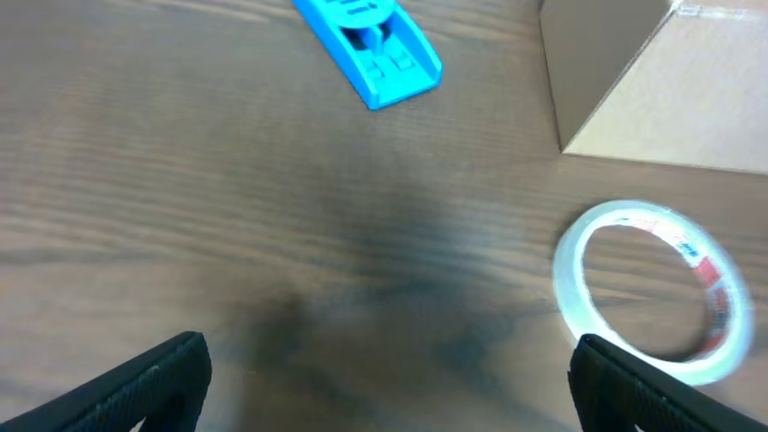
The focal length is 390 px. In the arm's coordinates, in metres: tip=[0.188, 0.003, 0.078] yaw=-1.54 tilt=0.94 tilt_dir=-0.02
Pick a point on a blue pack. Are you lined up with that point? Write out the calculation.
Blue pack: at (369, 34)
Going straight down, the gripper lands at: (368, 384)
Error right in the picture ≈ -0.008 m
Error up in the picture ≈ 0.200 m
Picture right, in the arm's axes = (cos(yaw), sin(yaw)) = (cos(-1.54), sin(-1.54)) = (0.031, -1.000)
Picture up, in the arm's axes = (-sin(yaw), cos(yaw)) = (1.000, 0.031)
Move = error right × picture right + error up × picture up = -0.008 × (0.031, -1.000) + 0.200 × (1.000, 0.031) = (0.200, 0.014) m
Target = tip + move = (0.188, 0.003) + (0.200, 0.014) = (0.388, 0.017) m
Distance to move = √(0.200² + 0.014²) = 0.200 m
Lined up (within 0.02 m)? 0.200 ≥ 0.02, so no
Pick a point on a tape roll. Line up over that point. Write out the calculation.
Tape roll: at (718, 358)
Going straight down, the gripper lands at: (368, 384)
Error right in the picture ≈ 0.160 m
Error up in the picture ≈ 0.013 m
Picture right, in the arm's axes = (cos(yaw), sin(yaw)) = (cos(-1.54), sin(-1.54)) = (0.031, -1.000)
Picture up, in the arm's axes = (-sin(yaw), cos(yaw)) = (1.000, 0.031)
Move = error right × picture right + error up × picture up = 0.160 × (0.031, -1.000) + 0.013 × (1.000, 0.031) = (0.018, -0.160) m
Target = tip + move = (0.188, 0.003) + (0.018, -0.160) = (0.206, -0.157) m
Distance to move = √(0.018² + (-0.160)²) = 0.161 m
Lined up already (within 0.02 m)? 0.161 ≥ 0.02, so no
